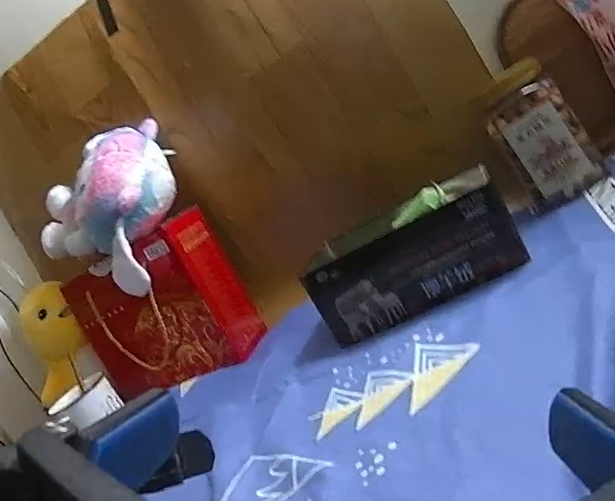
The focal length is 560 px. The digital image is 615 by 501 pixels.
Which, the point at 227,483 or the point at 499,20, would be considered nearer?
the point at 227,483

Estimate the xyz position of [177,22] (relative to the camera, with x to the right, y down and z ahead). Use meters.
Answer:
(-0.180, -0.305, 0.708)

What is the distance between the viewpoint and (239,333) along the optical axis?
2.362 ft

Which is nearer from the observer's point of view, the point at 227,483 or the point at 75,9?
the point at 227,483

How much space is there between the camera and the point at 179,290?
27.27 inches

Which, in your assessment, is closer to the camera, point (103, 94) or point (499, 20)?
point (499, 20)

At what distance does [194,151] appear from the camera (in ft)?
2.512

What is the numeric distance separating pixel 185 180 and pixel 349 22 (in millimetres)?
311

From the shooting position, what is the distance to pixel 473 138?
682mm

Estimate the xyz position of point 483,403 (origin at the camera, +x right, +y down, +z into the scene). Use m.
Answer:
(0.111, 0.097, 0.338)

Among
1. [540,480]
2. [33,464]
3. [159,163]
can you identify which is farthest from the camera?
[159,163]

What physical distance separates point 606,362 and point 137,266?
52.8 centimetres

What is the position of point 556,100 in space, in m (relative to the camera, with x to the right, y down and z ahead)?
(0.262, -0.161, 0.548)

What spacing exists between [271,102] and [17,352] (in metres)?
0.665

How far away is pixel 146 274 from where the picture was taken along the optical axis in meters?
0.664

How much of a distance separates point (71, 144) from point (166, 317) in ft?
1.058

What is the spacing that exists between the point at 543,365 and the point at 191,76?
1.932ft

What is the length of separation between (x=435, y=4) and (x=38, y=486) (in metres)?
0.684

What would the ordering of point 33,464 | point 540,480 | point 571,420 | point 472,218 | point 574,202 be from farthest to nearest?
1. point 574,202
2. point 472,218
3. point 540,480
4. point 571,420
5. point 33,464

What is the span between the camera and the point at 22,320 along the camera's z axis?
0.769m

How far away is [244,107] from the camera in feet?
2.391

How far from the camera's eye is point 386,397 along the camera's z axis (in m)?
0.418

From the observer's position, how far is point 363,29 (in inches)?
26.09
